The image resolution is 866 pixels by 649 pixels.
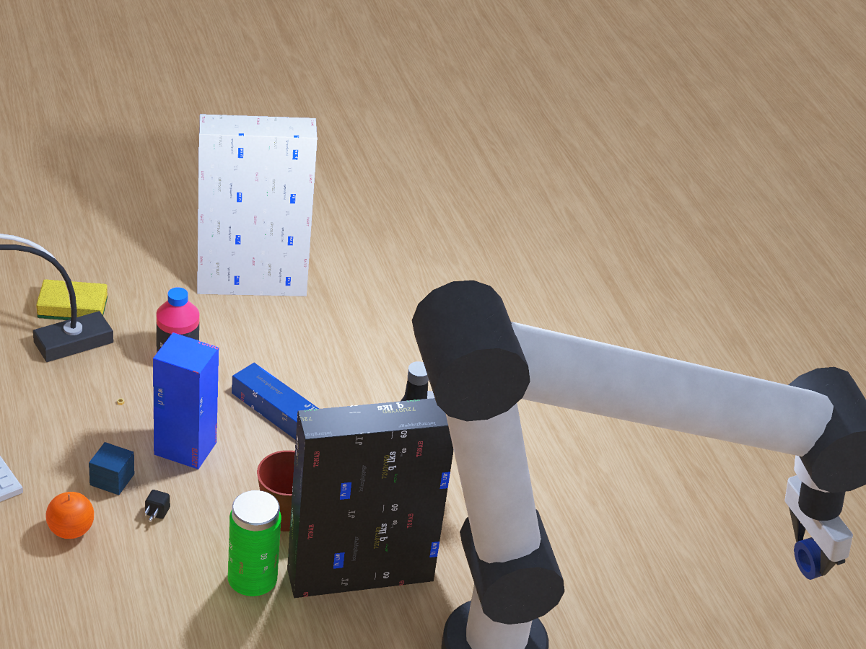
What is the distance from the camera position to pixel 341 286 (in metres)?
2.712

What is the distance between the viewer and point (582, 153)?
3092mm

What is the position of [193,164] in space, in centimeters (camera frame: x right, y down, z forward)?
(-43.0, -28.9, 293.7)

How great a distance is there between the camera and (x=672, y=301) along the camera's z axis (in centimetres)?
277.3

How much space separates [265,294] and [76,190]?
426mm

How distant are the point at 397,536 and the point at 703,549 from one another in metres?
0.470

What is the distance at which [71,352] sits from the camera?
250.9cm

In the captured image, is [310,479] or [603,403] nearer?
[603,403]

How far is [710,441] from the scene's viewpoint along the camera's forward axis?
8.245ft

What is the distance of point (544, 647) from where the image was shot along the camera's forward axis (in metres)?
2.127

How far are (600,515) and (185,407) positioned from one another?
2.024 ft

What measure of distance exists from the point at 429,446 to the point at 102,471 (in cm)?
51.0

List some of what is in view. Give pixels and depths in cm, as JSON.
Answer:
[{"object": "jar", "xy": [254, 543], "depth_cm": 211.4}, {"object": "plug", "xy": [157, 505], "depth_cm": 225.8}]

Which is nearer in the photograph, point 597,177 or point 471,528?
point 471,528

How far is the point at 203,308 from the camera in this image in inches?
103.67

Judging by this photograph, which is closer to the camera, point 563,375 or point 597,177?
point 563,375

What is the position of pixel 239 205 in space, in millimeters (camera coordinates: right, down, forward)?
(-303, -187, 2551)

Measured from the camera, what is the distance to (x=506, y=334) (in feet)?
5.730
